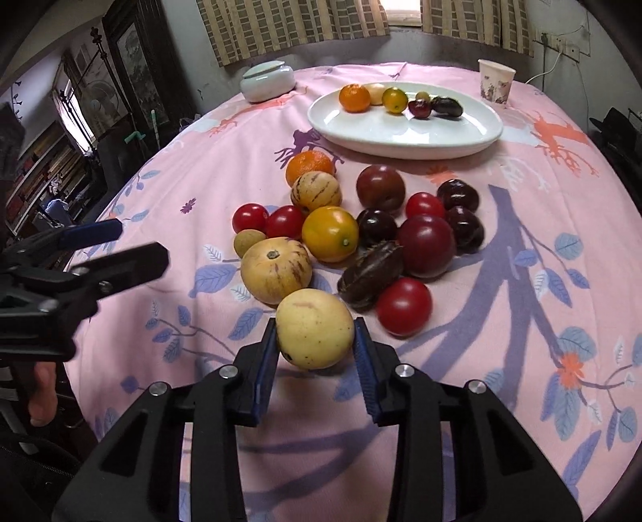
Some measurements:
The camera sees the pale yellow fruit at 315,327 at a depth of 4 inches.
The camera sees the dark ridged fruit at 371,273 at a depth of 5 inches.
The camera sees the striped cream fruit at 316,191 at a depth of 7 inches.
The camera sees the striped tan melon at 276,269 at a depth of 6 inches.
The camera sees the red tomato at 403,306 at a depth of 5 inches.
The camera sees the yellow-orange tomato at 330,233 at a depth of 6 inches.
